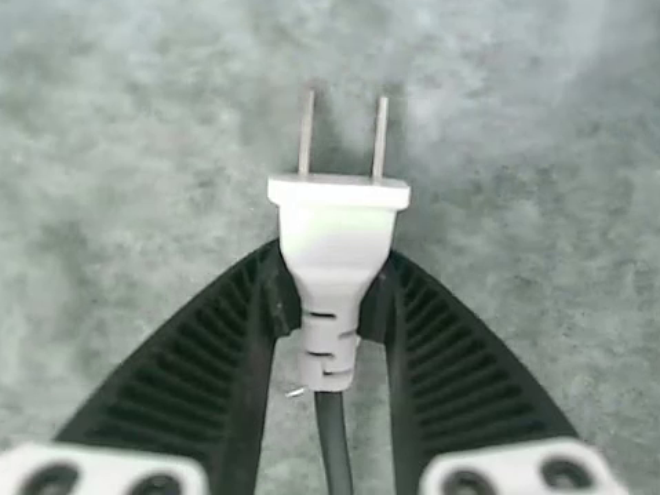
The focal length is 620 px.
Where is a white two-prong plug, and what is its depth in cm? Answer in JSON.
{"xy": [336, 219], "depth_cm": 10.7}
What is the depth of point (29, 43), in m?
0.104
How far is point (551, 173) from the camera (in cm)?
11.8
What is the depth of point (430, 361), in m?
0.095
